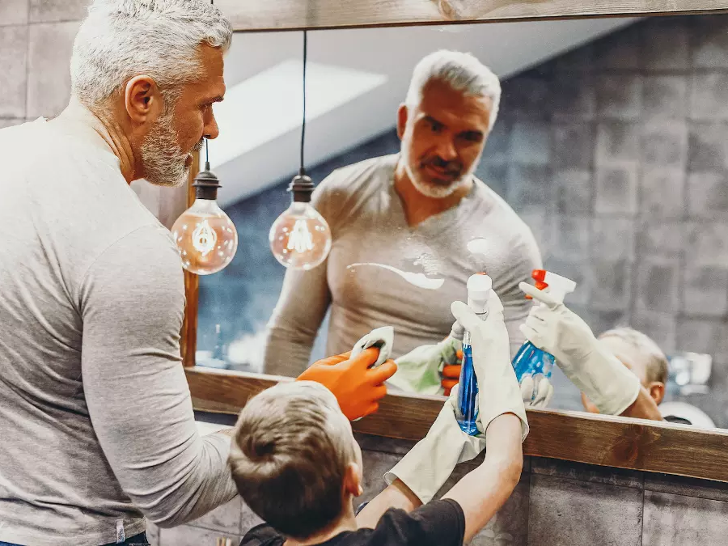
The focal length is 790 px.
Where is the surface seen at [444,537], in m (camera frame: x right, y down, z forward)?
(0.12, 0.39, 1.17)

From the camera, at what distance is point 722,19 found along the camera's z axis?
1662 mm

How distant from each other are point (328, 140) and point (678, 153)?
84 centimetres

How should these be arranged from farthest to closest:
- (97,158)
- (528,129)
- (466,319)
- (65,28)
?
1. (65,28)
2. (528,129)
3. (466,319)
4. (97,158)

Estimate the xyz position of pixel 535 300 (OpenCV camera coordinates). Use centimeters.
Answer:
(40, 6, 181)

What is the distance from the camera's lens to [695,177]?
1695 millimetres

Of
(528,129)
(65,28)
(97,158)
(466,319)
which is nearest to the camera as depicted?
(97,158)

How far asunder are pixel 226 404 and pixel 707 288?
4.06 feet

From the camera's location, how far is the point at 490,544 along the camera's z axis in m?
1.90

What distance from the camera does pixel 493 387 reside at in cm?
143

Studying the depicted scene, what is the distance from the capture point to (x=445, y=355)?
6.21ft

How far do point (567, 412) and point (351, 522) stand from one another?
2.53 feet

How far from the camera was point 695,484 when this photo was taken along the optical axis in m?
1.73

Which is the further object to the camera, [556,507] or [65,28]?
[65,28]

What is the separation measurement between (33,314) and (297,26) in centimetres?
118

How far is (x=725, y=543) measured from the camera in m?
1.71

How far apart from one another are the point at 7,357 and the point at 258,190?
1.07m

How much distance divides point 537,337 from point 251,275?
808mm

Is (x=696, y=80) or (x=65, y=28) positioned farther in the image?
(x=65, y=28)

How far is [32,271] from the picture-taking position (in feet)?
3.59

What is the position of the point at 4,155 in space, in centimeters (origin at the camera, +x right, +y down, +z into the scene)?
(-52, -17, 115)

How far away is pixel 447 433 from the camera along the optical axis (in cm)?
157

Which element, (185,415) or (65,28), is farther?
(65,28)
